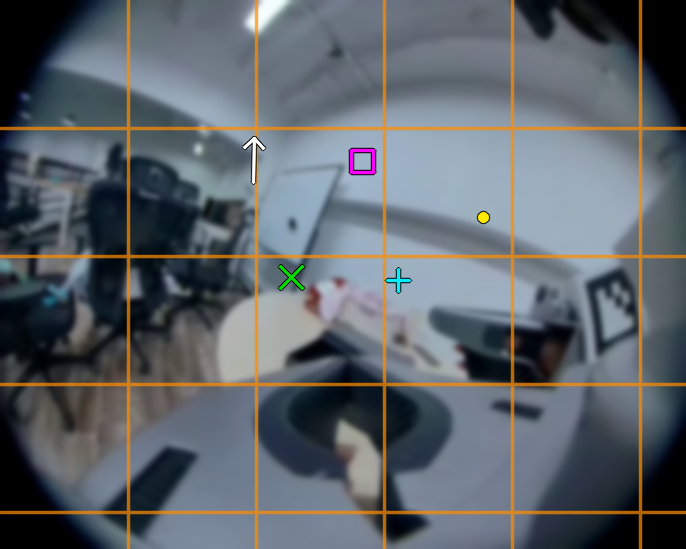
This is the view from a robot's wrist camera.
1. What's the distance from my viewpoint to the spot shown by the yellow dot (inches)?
About 27.6 in
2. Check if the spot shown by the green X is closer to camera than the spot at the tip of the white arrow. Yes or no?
Yes
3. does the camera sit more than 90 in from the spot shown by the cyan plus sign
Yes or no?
No
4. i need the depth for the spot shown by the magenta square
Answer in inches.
About 48.2 in
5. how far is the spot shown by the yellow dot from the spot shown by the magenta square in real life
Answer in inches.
About 41.0 in
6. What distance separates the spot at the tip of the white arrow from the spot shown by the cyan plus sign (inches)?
About 116.5 in
